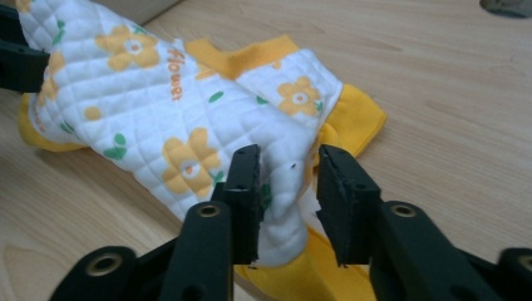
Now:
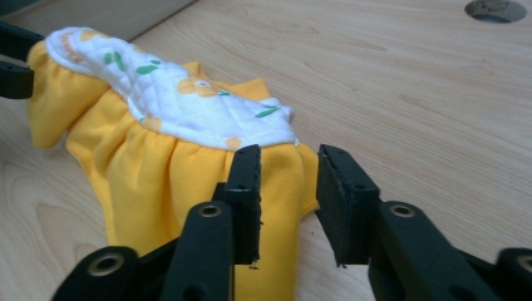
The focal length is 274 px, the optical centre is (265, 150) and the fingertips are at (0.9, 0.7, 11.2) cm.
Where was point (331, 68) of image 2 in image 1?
[343, 71]
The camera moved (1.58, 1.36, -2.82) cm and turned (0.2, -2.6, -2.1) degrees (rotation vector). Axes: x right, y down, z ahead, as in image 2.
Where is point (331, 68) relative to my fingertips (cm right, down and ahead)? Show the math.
Match in image 1: (343, 71)
Lens distortion: small
Corrected for the turn = (343, 71) rotated by (-0.2, 2.6, 2.1) degrees = (359, 74)
Parallax in x = 359 - 331 = 28 px
Pixels from centre = 359 - 265 = 94 px
Depth = (focal length · move right - pixels from centre · move ahead) / parallax = (274 · 1.58 - 94 · (-2.82)) / 28 = (432.92 - (-265.08)) / 28 = 698 / 28 = 24.9 cm
Right of the camera = (x - centre x) · depth / focal length = (331 - 265) · 24.9 / 274 = 6.0 cm
Down from the camera = (y - centre y) · depth / focal length = (68 - 150) · 24.9 / 274 = -7.5 cm
From the fingertips = (right, down, depth) - fingertips = (6.0, -7.5, 24.9) - (0.9, 0.7, 11.2) = (5.1, -8.2, 13.7) cm
Between the fingers? no
